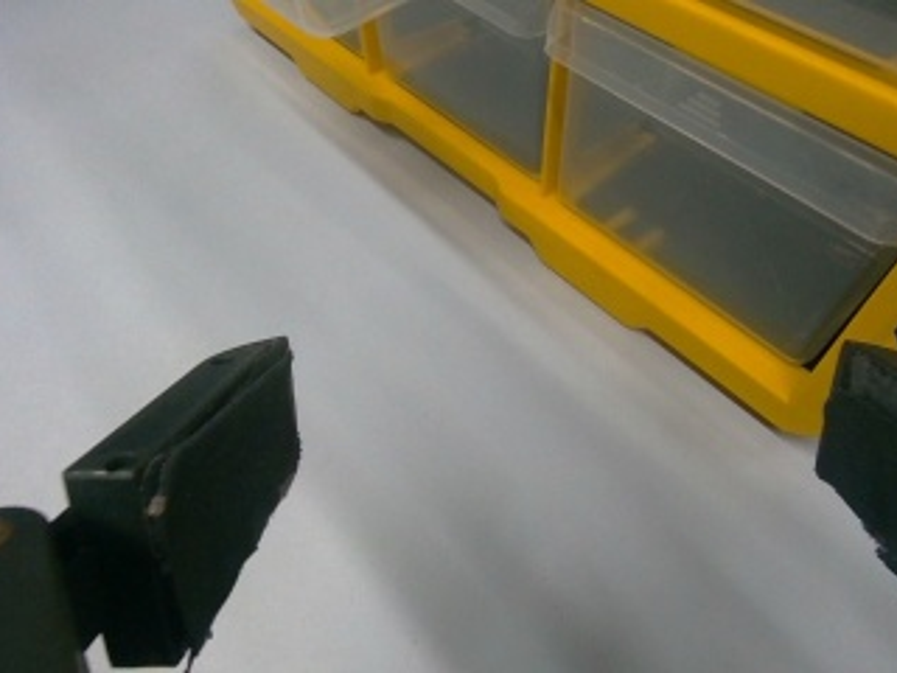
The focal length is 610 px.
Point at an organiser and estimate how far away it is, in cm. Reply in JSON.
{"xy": [758, 203], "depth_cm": 17.1}
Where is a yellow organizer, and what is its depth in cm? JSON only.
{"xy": [690, 91], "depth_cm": 16.0}
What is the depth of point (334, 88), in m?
0.318
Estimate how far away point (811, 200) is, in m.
0.148
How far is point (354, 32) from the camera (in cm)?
29.7
